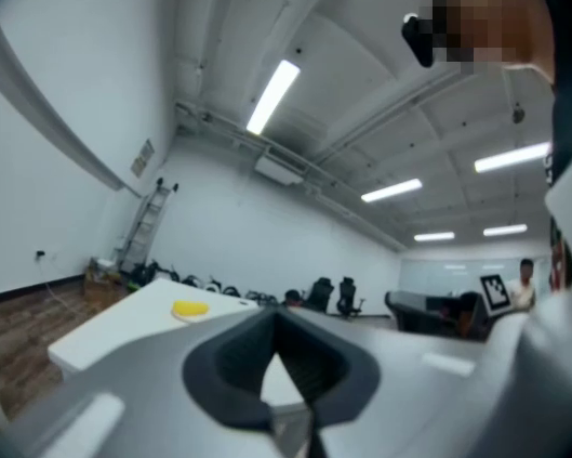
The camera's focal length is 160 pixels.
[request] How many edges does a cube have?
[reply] A cube has 12 edges.
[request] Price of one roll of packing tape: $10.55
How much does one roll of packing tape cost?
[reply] One roll of packing tape costs $10.55.
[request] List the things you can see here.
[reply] Gripper, white table, yellow object, ladder, office chairs, ceiling lights, person, patterned marker board
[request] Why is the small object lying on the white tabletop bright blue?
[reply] The small object on the white tabletop is actually yellow, not blue.
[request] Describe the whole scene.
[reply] This is a wide, tilted view of a large room with white walls and an exposed ceiling fitted with long lights. A white table with a small yellow item stands near the gripper, and a ladder leans by the wall on the left. Dark office chairs and a person can be seen farther back.
[request] Determine whether the surface at (x=245, y=205) is located at a distance greater than 4 m from the camera. Write 1 for yes and 0 for no.
[reply] 0
